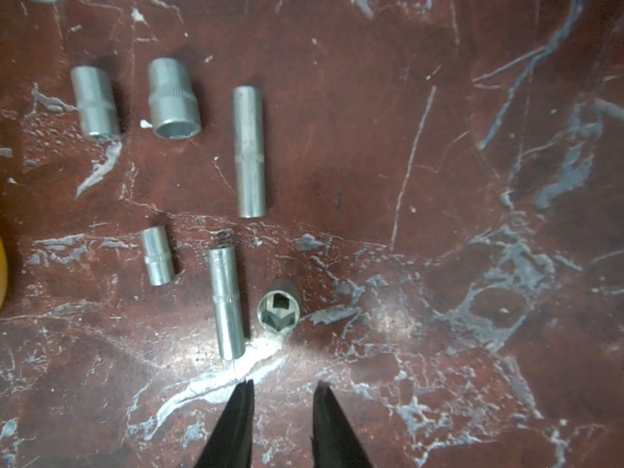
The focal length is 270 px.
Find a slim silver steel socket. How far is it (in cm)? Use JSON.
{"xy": [247, 100], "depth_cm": 10.4}
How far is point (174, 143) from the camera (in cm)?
12.1
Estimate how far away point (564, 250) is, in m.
0.109
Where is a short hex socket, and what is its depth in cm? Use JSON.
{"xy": [174, 110], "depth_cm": 10.2}
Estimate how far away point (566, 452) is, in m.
0.120
